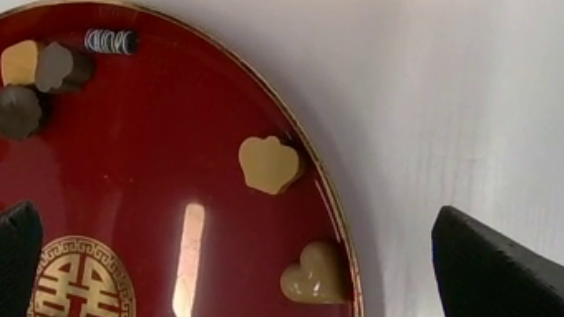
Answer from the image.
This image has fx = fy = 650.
Question: Would someone who claims the gold emblem lies left of the image centre be mistaken?
A) yes
B) no
Answer: B

Question: If a printed copy of the photo were rotated by 180 degrees once, where would the gold emblem be, left or right?
A) right
B) left
Answer: A

